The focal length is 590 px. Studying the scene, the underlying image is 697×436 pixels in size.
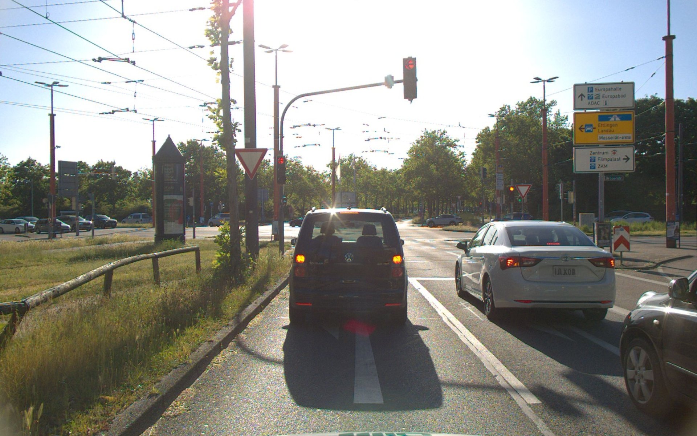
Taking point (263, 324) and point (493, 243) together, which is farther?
point (493, 243)

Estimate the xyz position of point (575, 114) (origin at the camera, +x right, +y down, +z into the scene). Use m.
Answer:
(8.50, -3.65, 22.47)

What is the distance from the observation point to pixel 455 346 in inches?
275

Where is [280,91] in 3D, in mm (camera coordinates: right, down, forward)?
(-5076, -8049, 40202)

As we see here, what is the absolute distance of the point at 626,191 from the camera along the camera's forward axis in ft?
220

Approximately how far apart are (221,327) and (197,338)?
77 cm

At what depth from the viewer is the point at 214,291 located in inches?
390

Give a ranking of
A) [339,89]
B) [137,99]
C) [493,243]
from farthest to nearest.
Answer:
[137,99] → [339,89] → [493,243]

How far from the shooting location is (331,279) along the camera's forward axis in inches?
311

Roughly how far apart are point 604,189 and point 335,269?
237 feet

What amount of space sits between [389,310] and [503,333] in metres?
1.55

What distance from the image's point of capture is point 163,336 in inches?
241

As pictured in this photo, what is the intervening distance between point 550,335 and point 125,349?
5218 mm

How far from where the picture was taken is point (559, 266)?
26.8 feet

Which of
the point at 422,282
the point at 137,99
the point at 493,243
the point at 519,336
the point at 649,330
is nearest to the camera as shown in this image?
the point at 649,330

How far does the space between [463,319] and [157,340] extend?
4.58m

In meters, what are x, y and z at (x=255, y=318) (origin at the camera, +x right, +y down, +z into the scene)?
(-1.45, 1.44, 8.55)

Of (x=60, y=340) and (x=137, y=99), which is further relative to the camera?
(x=137, y=99)

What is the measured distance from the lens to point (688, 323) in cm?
416

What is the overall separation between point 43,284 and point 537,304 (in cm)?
1040

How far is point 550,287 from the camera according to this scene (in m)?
8.10

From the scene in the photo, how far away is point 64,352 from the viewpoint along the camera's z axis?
4.81m

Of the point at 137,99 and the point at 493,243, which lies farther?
the point at 137,99
